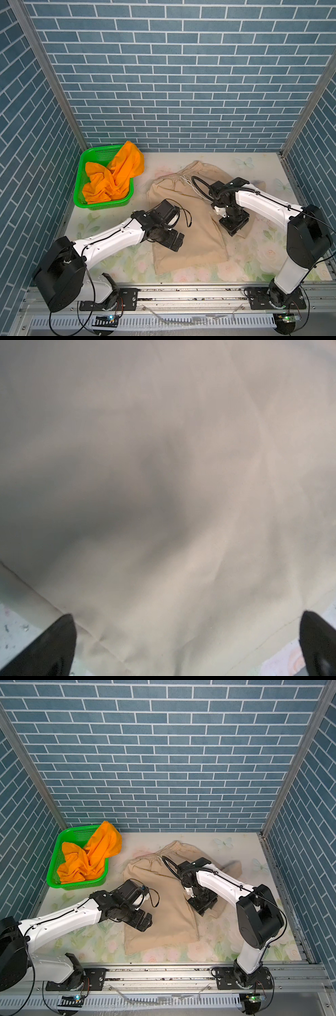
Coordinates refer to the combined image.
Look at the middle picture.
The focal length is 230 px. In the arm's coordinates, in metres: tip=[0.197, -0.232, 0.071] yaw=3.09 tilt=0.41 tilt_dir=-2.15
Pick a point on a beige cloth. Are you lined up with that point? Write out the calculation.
Beige cloth: pixel (187, 427)
Spot straight below the gripper: (165, 561)
Offset right in the image ≈ 0.014 m
Offset up in the image ≈ 0.080 m
Image right, in the arm's axes = (cos(yaw), sin(yaw)) = (cos(3.09), sin(3.09)) = (-0.999, 0.052)
Image up, in the arm's axes = (-sin(yaw), cos(yaw)) = (-0.052, -0.999)
Move = offset right × image right + offset up × image up = 0.014 × (-0.999, 0.052) + 0.080 × (-0.052, -0.999) = (-0.018, -0.079) m
New position = tip + move = (0.197, -0.232) + (-0.018, -0.079) = (0.179, -0.311) m
Distance to move = √((-0.018)² + (-0.079)²) = 0.081 m
Lined up (within 0.02 m)? 0.081 ≥ 0.02, so no
